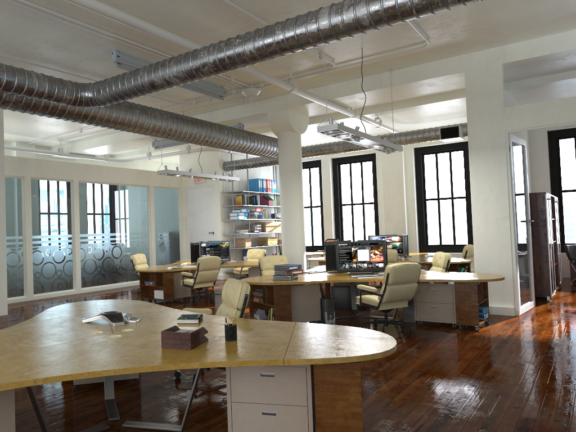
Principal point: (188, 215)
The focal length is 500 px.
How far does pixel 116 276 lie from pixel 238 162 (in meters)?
5.16

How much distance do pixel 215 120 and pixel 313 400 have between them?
9151mm

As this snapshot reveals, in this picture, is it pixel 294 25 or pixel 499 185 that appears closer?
pixel 294 25

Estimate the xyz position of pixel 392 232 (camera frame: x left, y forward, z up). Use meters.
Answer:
(-6.47, 15.81, -0.53)

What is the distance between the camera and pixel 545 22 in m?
7.33

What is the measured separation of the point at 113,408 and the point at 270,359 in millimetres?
1894

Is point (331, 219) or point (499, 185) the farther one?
point (331, 219)

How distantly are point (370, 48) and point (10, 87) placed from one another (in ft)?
18.6

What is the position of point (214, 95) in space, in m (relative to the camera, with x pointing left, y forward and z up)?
(-0.50, 9.79, 2.36)

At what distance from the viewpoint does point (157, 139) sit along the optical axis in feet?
45.6

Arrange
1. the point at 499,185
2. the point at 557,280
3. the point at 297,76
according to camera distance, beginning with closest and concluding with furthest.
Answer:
the point at 499,185, the point at 297,76, the point at 557,280

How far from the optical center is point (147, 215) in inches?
613

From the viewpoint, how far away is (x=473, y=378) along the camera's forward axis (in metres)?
4.93

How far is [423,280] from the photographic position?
23.7ft

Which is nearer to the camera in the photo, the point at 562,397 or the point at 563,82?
the point at 562,397

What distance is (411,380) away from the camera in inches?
194

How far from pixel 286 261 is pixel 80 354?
23.3 feet

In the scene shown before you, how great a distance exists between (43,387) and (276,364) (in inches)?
119

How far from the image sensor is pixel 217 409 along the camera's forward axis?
4.32 m

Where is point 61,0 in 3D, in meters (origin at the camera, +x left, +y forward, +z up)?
(1.56, 6.13, 2.65)

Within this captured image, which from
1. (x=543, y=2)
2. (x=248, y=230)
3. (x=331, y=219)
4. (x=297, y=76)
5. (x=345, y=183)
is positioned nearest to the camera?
(x=543, y=2)

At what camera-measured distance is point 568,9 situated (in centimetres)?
689

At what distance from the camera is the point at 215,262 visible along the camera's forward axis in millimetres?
10524
